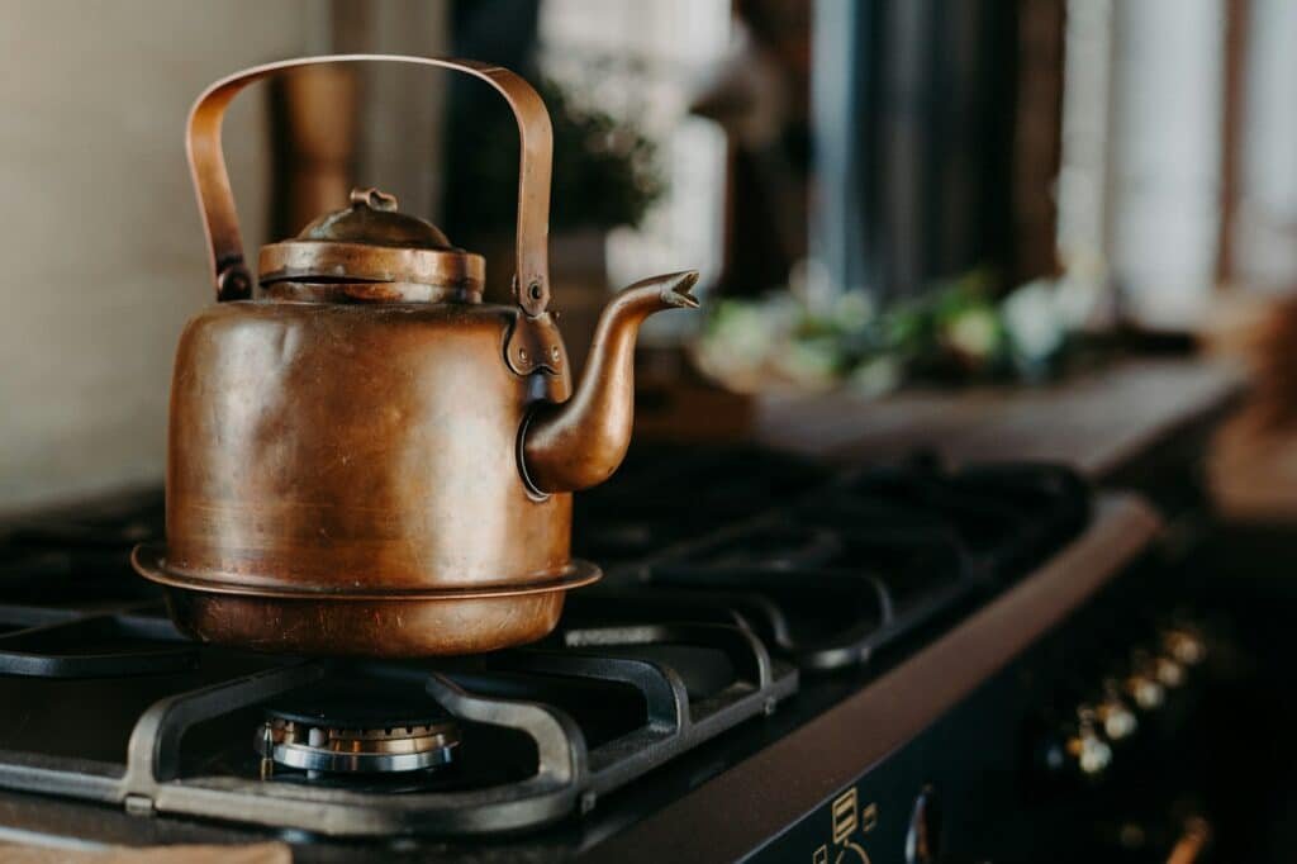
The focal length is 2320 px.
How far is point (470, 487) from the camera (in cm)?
102.1
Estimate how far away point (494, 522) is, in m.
1.03
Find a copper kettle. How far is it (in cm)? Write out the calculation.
Position in the image: (381, 423)
Edge pixels: (314, 651), (490, 65)
Span in pixels = √((490 - 314)² + (651 - 65)²) = 612 px
True span ≈ 27.1 cm
Depth = focal length · true span / span in pixels = 2320 · 27.1 / 612 = 102.7 cm
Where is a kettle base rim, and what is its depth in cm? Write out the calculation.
Position in the image: (365, 616)
Edge pixels: (170, 616), (598, 578)
Span in pixels = √((598 - 170)² + (616 - 578)²) = 430 px
True span ≈ 18.9 cm
Depth = focal length · true span / span in pixels = 2320 · 18.9 / 430 = 102.0 cm
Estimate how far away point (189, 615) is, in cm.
104.6
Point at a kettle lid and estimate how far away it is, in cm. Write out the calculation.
Position in the image: (370, 257)
Edge pixels: (261, 255), (484, 265)
Span in pixels = √((484 - 261)² + (265 - 255)²) = 223 px
True span ≈ 10.1 cm
Depth = focal length · true span / span in pixels = 2320 · 10.1 / 223 = 105.1 cm
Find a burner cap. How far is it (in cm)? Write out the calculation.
Position in the image: (357, 732)
Edge pixels: (259, 732), (457, 732)
Span in pixels = 457 - 259 = 198 px
True span ≈ 8.4 cm
Depth = focal length · true span / span in pixels = 2320 · 8.4 / 198 = 98.4 cm
